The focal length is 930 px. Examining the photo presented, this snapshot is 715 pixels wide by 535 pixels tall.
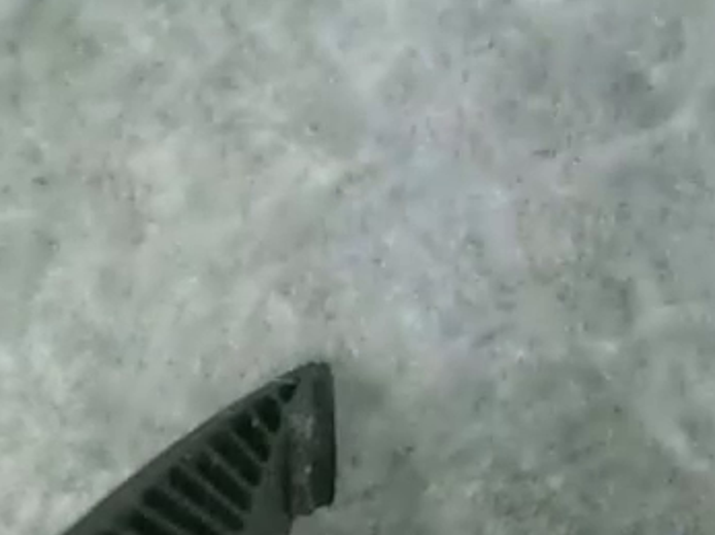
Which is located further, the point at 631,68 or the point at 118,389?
the point at 631,68

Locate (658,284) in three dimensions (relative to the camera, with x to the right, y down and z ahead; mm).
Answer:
(49, 3, 150)

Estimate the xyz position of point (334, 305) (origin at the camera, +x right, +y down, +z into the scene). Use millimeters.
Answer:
(-3, 6, 137)

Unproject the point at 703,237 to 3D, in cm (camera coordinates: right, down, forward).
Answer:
(5.8, -0.5, 15.2)

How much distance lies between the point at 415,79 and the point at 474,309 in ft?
0.121

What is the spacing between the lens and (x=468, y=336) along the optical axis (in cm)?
14.1

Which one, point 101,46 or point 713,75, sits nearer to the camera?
point 101,46

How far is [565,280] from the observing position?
0.146 m

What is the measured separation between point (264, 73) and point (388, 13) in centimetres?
2.2

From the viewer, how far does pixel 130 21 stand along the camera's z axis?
0.438 ft

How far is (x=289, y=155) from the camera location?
0.137 metres

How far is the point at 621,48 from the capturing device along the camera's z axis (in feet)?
0.495

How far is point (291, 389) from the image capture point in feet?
0.409

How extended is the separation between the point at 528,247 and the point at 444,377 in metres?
0.025

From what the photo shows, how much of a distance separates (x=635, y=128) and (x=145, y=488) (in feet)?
0.316

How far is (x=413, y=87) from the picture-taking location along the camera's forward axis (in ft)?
0.466

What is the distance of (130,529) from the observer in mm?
97

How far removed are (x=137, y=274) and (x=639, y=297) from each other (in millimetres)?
79

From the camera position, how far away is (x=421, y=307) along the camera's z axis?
0.460 ft

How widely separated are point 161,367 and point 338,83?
1.93 inches
